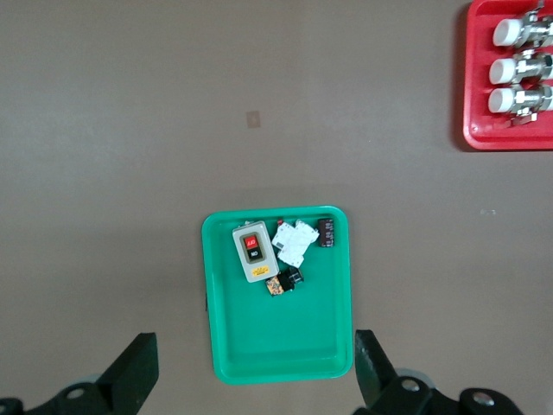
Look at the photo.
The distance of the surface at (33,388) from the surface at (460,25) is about 41.8 inches.
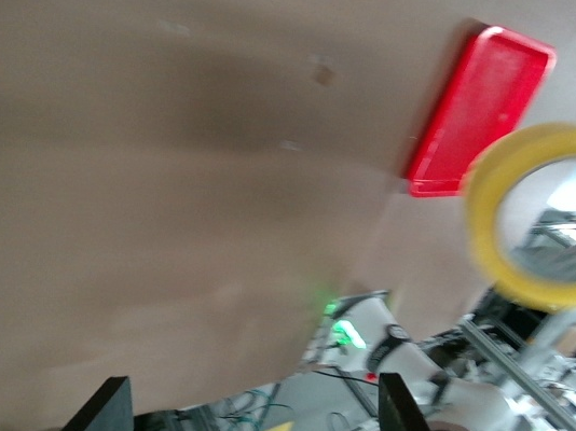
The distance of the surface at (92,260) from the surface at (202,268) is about 7.1 inches.
